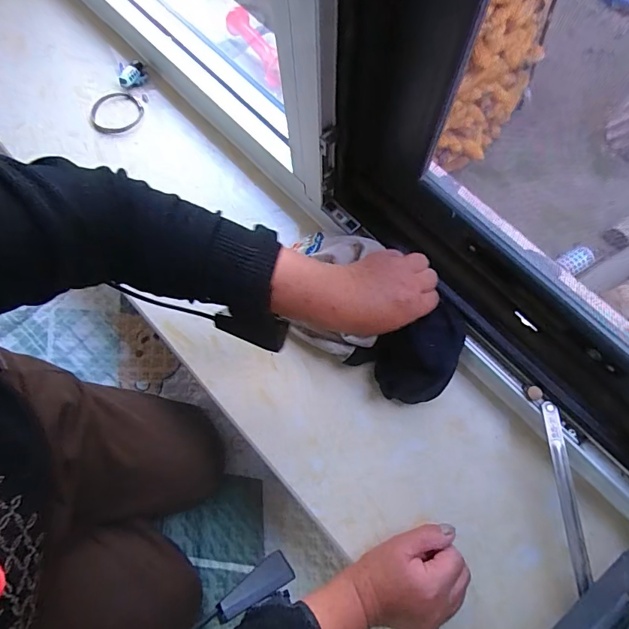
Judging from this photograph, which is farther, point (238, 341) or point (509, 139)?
point (509, 139)

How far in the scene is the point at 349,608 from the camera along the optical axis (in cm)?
36.8

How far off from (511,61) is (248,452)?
1.470m

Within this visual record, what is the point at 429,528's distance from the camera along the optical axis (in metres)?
0.399

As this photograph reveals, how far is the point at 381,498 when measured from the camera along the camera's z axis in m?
0.446

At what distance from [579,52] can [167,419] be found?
216.3 cm

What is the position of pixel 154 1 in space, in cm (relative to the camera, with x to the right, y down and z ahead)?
(-22.1, -43.3, 59.0)

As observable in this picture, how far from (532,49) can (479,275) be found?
134.6 cm

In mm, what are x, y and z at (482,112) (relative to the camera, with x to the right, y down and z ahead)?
(557, -669, 1413)

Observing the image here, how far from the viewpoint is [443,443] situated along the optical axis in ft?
1.500

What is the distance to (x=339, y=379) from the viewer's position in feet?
1.573

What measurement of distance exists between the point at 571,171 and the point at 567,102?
27.0 centimetres

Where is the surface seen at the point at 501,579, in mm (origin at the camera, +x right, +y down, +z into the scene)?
(182, 259, 415)

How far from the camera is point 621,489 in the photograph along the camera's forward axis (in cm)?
41.5

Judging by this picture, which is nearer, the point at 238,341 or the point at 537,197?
the point at 238,341

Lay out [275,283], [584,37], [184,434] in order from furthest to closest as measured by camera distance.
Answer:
[584,37], [184,434], [275,283]

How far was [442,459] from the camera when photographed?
45.1 cm

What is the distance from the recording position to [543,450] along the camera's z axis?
0.448 metres

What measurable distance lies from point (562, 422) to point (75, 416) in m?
0.513

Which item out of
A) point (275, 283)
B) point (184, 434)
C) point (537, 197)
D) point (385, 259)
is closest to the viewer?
point (275, 283)

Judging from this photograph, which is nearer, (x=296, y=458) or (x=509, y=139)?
(x=296, y=458)

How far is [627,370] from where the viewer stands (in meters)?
0.391

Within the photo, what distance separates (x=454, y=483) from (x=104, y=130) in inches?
24.67
